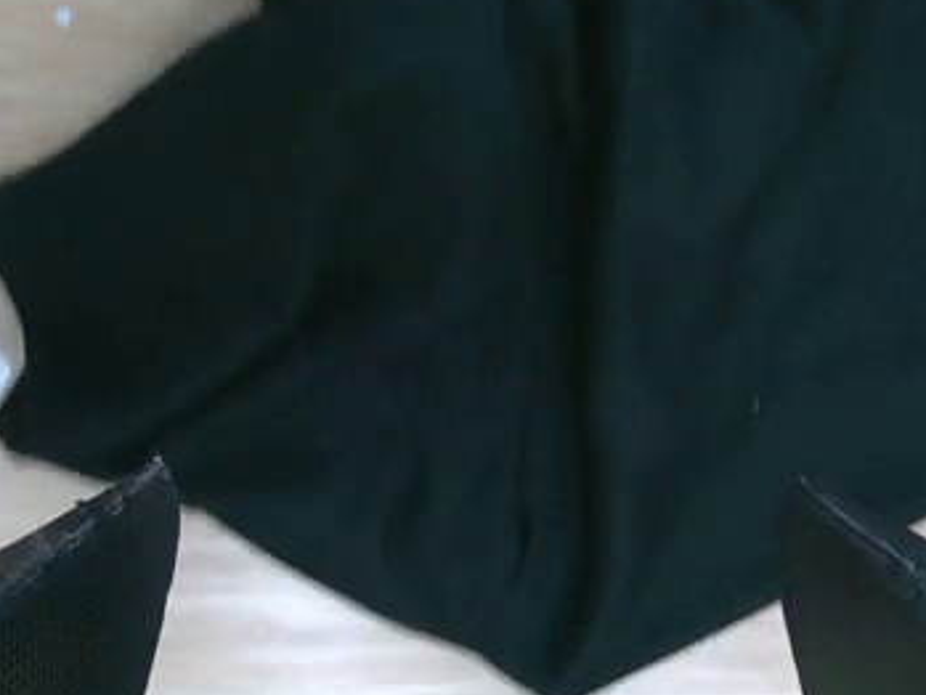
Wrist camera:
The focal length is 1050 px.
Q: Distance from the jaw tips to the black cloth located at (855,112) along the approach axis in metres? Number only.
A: 0.157
